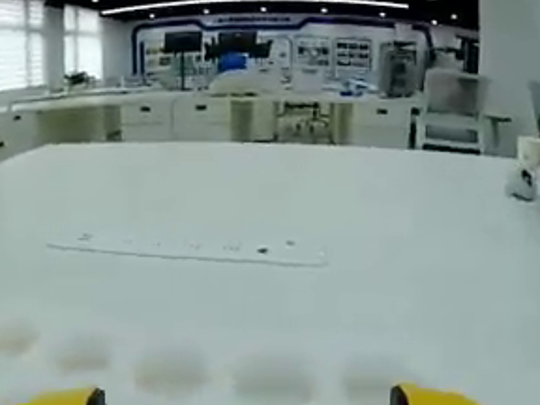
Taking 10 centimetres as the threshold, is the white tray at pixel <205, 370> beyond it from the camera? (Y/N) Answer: Y
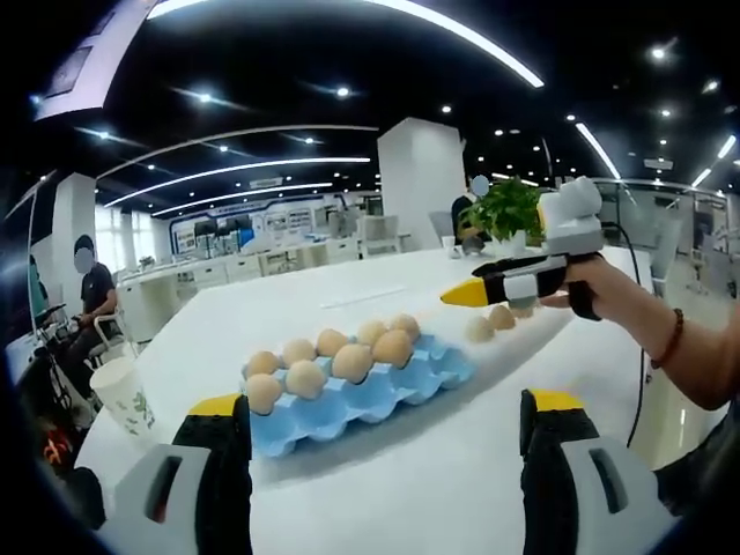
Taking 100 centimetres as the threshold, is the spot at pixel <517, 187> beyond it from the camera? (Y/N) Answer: N
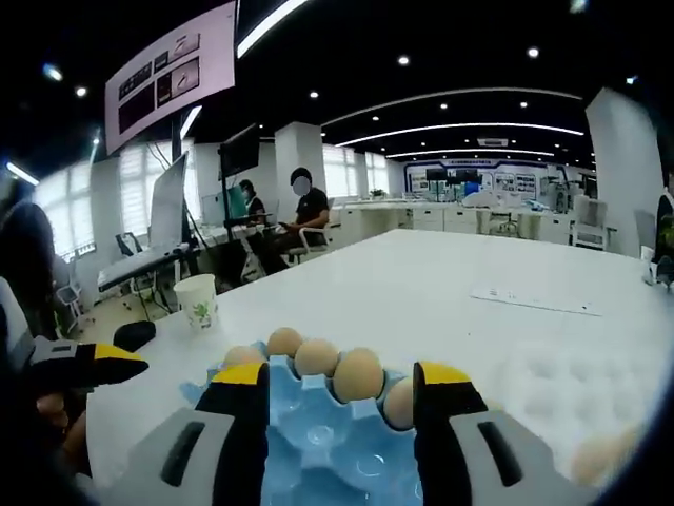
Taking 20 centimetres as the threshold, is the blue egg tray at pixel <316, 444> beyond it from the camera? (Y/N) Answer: N
